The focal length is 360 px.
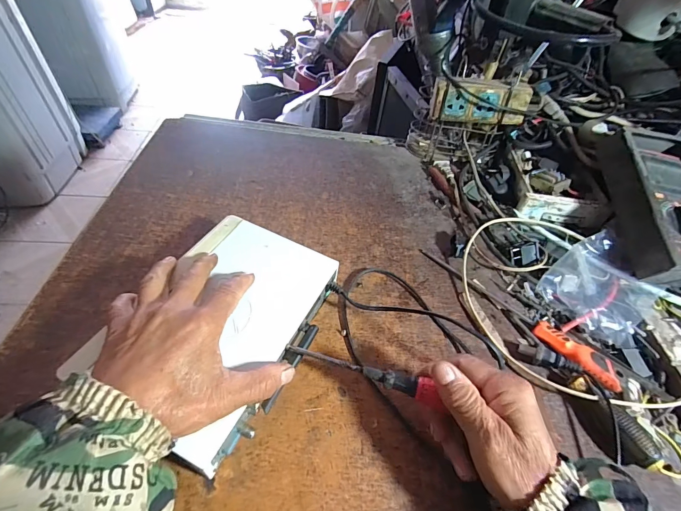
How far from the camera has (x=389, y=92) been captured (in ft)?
3.64

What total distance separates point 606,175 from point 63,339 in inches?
26.90

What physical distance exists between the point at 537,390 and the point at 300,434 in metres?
0.24

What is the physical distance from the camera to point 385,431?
1.041 feet

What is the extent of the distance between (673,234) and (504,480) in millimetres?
398

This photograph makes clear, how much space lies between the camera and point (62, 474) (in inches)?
7.33

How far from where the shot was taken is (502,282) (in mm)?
451

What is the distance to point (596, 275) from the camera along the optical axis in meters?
0.46

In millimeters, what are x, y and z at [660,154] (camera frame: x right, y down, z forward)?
(454, -143, 505)

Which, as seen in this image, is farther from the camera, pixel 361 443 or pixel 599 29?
pixel 599 29

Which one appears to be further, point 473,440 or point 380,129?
point 380,129

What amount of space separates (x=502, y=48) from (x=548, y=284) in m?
0.34

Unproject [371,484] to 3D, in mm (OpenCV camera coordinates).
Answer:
(25, 185, 289)

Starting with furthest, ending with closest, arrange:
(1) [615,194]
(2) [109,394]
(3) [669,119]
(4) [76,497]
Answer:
1. (3) [669,119]
2. (1) [615,194]
3. (2) [109,394]
4. (4) [76,497]

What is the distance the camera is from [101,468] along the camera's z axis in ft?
0.63

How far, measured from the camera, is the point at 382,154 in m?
0.62

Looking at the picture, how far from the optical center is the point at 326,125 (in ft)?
5.92

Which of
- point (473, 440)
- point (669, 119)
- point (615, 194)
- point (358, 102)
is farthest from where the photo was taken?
point (358, 102)

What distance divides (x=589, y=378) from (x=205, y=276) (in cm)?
38.5

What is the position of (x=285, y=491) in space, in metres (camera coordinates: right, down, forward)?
(-0.043, 0.185, 0.279)

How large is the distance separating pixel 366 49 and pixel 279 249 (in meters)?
1.59

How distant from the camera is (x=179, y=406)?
0.24m
